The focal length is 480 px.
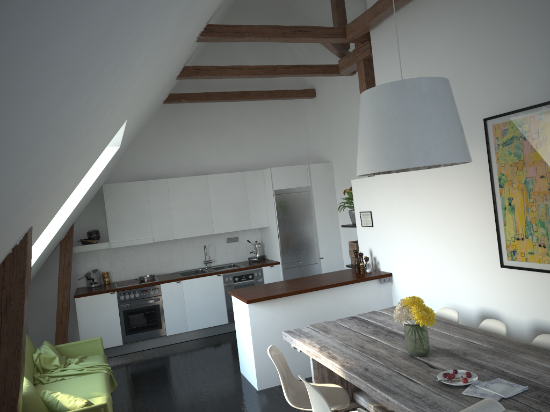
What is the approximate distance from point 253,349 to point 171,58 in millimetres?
2839

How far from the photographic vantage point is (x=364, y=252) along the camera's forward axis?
574cm

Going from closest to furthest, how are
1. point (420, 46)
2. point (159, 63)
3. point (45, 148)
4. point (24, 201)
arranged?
1. point (45, 148)
2. point (24, 201)
3. point (159, 63)
4. point (420, 46)

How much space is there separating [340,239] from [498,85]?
14.2 feet

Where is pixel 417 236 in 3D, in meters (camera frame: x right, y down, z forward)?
(1.42, 0.31, 4.74)

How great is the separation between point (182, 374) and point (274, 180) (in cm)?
313

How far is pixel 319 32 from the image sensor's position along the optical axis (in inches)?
197

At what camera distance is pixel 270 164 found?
806 centimetres

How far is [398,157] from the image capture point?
8.80 feet

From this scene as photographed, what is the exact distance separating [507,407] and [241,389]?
10.2ft

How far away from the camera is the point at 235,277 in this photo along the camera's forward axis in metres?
7.02

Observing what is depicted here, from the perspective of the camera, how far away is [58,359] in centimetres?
463

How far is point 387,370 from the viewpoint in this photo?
280 centimetres

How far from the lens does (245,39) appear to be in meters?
4.77

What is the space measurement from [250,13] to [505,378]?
6.37m

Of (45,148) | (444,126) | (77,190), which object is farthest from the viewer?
(77,190)

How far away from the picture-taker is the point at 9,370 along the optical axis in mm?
2376

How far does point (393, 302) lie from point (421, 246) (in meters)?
0.89

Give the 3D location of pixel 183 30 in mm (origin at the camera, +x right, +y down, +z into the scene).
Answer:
(-581, -1117, 3023)

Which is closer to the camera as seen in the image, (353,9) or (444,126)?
(444,126)

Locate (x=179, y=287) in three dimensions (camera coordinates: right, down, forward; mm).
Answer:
(-1350, 1152, 6743)

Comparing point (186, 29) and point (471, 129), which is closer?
point (186, 29)
